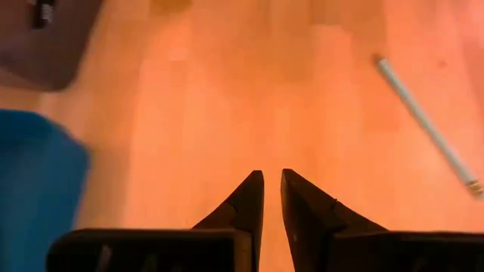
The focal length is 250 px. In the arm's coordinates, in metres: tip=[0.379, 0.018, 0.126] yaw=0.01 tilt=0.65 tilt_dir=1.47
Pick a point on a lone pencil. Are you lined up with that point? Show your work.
Lone pencil: at (425, 124)
Where the gripper would land, going straight down: (244, 198)
Error right in the image ≈ 0.200 m
Error up in the image ≈ 0.078 m
Image right, in the arm's axes = (cos(yaw), sin(yaw)) = (cos(0.01), sin(0.01)) = (1.000, 0.010)
Image up, in the arm's axes = (-sin(yaw), cos(yaw)) = (-0.010, 1.000)
Move = error right × image right + error up × image up = 0.200 × (1.000, 0.010) + 0.078 × (-0.010, 1.000) = (0.199, 0.080) m
Goal = tip + move = (0.379, 0.018) + (0.199, 0.080) = (0.578, 0.098) m
Length of the move = √(0.199² + 0.080²) = 0.214 m
Lined up (within 0.02 m)? 0.214 ≥ 0.02, so no
